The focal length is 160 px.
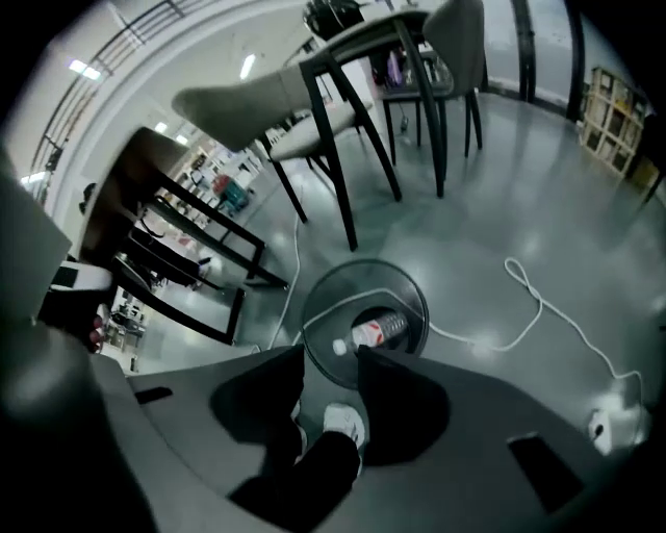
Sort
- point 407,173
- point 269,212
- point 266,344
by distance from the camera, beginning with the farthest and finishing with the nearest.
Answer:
1. point 269,212
2. point 407,173
3. point 266,344

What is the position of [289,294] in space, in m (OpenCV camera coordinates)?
(-0.199, 0.108, 0.731)

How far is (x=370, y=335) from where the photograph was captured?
373mm

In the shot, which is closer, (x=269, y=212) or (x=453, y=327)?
(x=453, y=327)

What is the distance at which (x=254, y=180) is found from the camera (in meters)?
2.21

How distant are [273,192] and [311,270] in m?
1.21

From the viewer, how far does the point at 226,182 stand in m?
1.48

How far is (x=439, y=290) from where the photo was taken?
46.9 cm

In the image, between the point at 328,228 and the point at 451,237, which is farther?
the point at 328,228

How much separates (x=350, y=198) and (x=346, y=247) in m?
0.35

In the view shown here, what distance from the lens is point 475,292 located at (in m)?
0.41

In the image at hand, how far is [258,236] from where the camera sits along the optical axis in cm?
115.1

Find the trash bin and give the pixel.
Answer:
(420, 301)

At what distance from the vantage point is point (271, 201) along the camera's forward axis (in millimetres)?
1378

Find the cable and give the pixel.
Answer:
[540, 305]

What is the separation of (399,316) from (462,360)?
24.1 cm

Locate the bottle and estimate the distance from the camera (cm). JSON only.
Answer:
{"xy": [380, 331], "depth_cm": 38.3}

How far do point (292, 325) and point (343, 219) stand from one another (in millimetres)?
482

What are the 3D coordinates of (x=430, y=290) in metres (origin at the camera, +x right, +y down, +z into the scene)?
(0.334, 0.066, 0.483)

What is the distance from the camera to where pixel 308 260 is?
786 mm
